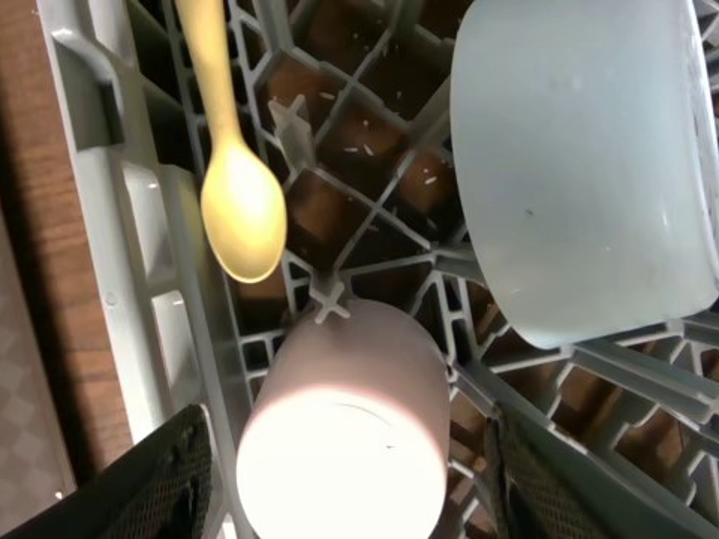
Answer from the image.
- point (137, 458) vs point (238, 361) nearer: point (137, 458)
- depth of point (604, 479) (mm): 66
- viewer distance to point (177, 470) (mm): 75
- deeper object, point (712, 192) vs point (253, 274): point (253, 274)
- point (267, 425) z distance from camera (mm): 128
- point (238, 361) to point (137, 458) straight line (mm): 137
